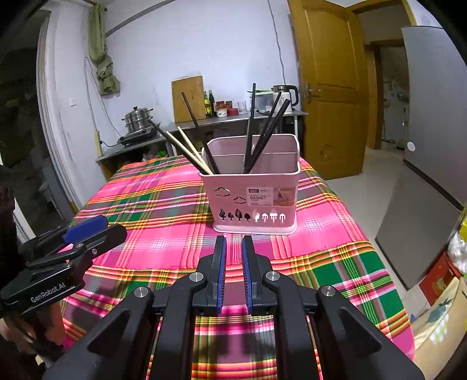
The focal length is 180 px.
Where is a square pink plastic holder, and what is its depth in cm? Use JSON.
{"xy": [256, 202], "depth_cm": 26.5}
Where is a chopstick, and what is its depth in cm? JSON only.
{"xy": [214, 168], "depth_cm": 29.3}
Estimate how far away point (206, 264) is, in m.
0.092
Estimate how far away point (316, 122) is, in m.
1.370
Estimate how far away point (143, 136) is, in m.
1.260
